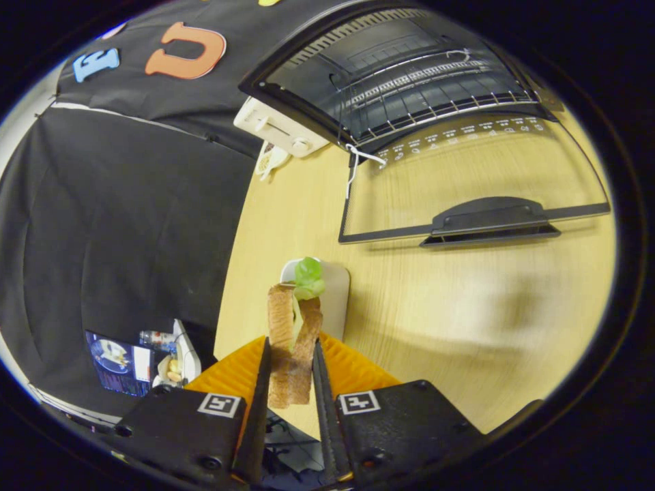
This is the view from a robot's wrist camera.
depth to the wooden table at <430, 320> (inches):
6
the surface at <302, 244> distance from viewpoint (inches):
13
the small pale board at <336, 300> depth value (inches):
8
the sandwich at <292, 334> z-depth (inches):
5
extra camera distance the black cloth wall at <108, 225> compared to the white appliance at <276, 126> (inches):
10
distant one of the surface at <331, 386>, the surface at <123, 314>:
surface at <123, 314>
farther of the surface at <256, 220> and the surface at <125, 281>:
surface at <125, 281>
